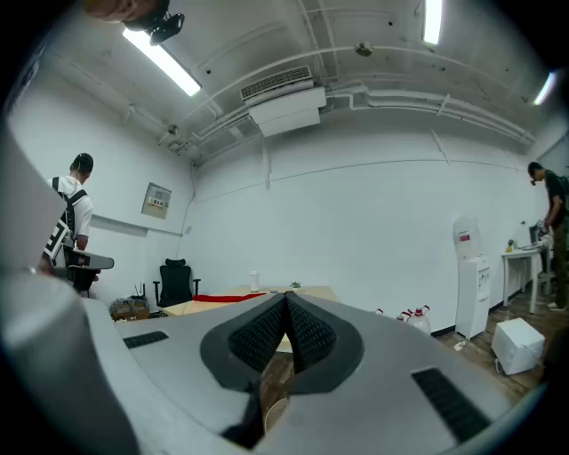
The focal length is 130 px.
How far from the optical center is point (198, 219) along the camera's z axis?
7.244 feet

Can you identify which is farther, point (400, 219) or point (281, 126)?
point (281, 126)

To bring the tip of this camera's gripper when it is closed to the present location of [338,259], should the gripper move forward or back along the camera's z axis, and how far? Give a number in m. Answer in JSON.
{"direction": "forward", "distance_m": 1.240}

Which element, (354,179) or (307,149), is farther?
(307,149)

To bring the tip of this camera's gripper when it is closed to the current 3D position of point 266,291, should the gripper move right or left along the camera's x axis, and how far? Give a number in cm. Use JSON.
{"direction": "left", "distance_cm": 17.0}

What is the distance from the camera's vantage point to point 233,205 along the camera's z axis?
1.981m

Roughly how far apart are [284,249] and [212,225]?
1328mm

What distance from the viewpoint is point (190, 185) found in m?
2.366

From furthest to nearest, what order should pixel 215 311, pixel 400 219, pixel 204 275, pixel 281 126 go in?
1. pixel 204 275
2. pixel 281 126
3. pixel 400 219
4. pixel 215 311

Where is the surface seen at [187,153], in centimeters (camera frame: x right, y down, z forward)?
(-194.0, -145.8, 210.9)

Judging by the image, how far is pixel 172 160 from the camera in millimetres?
1968

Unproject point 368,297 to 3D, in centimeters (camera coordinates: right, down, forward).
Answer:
(84.2, 71.4, 115.3)

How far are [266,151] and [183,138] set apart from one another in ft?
5.182

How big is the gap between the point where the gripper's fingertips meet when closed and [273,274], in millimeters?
1534

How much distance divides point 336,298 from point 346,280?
0.460 meters

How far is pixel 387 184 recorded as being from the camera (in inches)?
51.69

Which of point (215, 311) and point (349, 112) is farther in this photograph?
point (349, 112)

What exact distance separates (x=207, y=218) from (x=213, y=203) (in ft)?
0.927

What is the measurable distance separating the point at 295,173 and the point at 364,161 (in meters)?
0.903

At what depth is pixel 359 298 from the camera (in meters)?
1.181

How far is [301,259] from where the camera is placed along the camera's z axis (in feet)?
4.842

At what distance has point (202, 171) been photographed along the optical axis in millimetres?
2485

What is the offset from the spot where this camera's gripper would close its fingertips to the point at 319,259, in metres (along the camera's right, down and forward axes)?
(0.375, 0.302, 1.304)

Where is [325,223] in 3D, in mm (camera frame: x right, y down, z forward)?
(450, -41, 1472)

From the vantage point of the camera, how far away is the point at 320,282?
1.356 meters

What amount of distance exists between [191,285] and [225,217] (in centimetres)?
135.9

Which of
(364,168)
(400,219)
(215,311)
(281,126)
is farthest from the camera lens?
(281,126)
